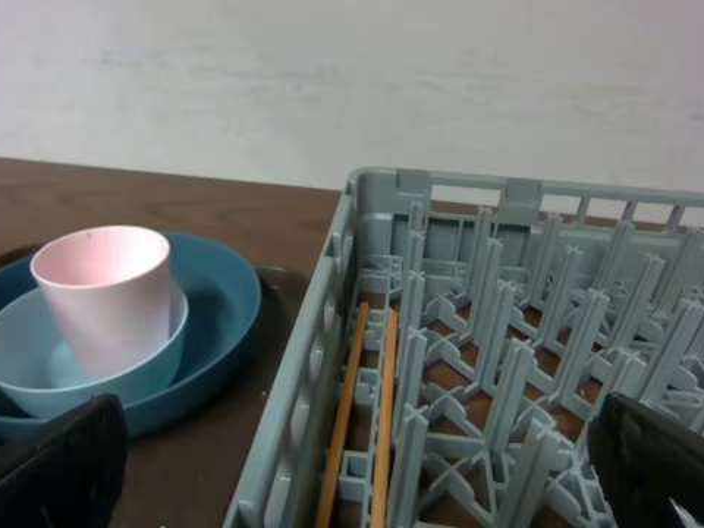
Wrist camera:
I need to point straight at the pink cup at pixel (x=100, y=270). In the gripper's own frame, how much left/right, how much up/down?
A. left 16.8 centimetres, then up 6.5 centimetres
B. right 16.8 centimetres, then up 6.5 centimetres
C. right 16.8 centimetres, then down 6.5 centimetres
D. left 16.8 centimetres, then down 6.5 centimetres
D
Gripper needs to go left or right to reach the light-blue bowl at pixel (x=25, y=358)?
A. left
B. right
A
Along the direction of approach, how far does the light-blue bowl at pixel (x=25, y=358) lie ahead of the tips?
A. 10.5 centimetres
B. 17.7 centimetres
B
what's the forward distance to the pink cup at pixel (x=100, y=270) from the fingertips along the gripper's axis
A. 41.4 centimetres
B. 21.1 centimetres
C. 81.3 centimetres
B
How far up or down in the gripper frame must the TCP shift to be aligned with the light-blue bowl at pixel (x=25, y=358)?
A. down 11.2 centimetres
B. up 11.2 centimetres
A
